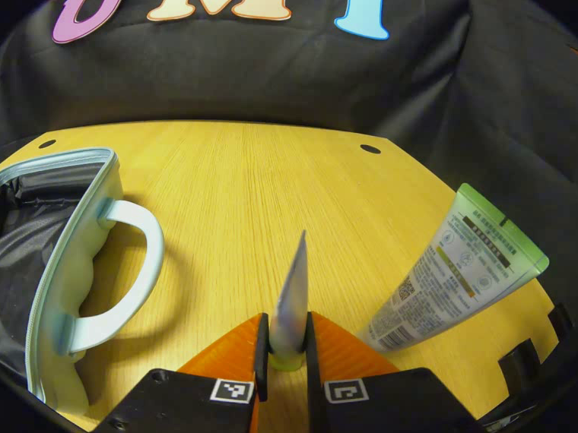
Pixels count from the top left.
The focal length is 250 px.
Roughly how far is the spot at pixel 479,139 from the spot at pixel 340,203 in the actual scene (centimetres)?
about 66.3 cm
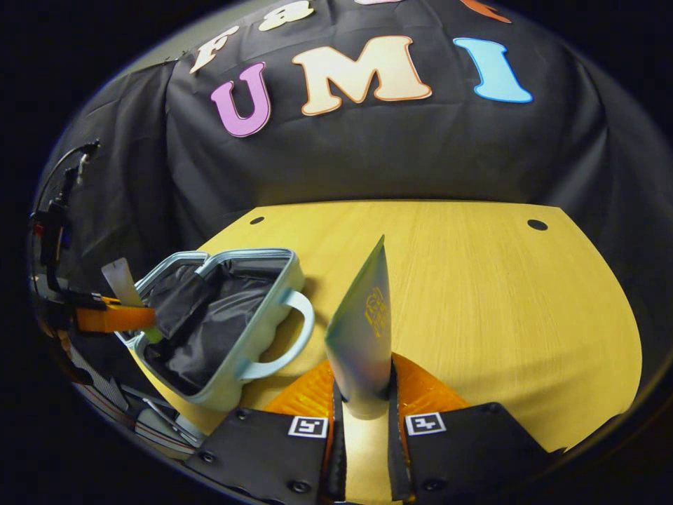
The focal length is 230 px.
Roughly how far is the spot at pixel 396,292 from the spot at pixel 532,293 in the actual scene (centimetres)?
about 24.9 cm
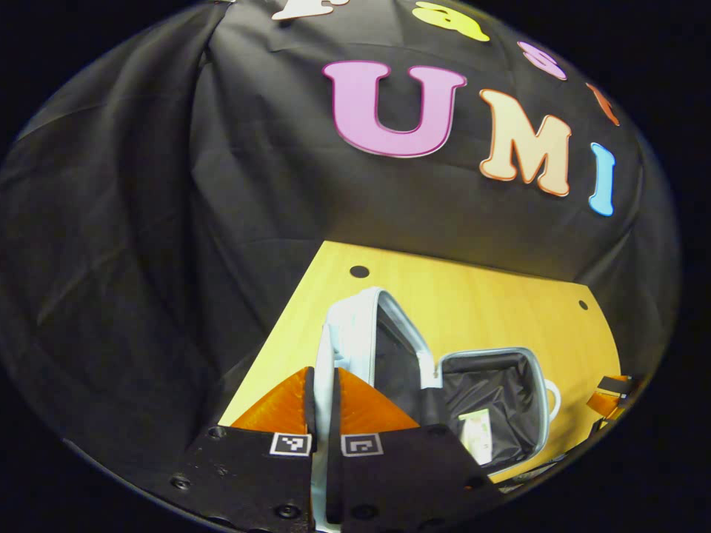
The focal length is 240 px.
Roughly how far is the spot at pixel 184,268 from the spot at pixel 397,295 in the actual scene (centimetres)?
about 59.8 cm
